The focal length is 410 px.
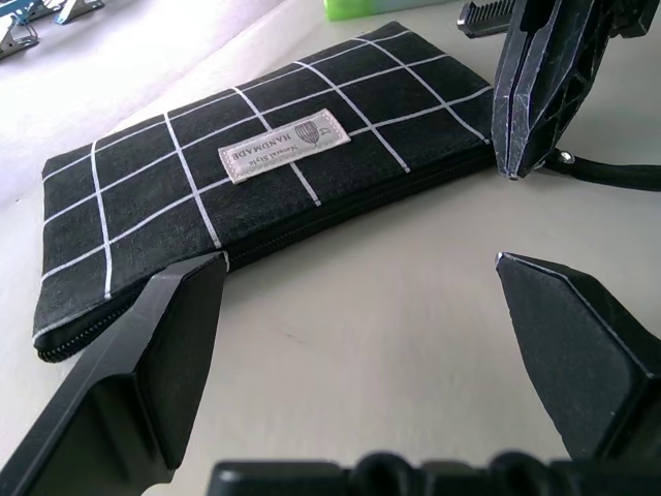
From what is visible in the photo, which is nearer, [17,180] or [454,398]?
[454,398]

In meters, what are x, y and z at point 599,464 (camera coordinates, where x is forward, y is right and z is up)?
(0.046, 0.031, -0.025)

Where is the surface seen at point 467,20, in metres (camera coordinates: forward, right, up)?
(0.196, 0.067, 0.111)

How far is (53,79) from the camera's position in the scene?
309mm

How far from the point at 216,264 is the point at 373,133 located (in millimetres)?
108

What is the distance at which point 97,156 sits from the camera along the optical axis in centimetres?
20.2

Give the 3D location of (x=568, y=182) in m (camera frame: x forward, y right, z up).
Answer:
(0.166, 0.098, 0.027)

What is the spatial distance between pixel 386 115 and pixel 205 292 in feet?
0.436

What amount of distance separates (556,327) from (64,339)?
153 millimetres

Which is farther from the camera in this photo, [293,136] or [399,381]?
[293,136]

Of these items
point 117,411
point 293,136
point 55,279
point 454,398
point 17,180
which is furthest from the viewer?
point 17,180

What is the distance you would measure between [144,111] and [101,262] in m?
0.140

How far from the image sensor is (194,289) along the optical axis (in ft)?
0.269

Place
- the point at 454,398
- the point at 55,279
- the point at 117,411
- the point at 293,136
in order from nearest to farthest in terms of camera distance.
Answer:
the point at 117,411 < the point at 454,398 < the point at 55,279 < the point at 293,136

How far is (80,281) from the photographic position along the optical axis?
15.2cm

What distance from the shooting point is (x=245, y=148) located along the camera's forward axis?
0.600 feet

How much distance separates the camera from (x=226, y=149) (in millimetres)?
185

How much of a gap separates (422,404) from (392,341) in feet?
0.075

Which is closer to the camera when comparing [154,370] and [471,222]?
[154,370]

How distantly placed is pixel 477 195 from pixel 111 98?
24.9 centimetres

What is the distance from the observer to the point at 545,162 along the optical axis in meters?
0.173

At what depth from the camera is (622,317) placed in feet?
0.225

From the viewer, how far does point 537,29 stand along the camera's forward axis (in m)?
0.155
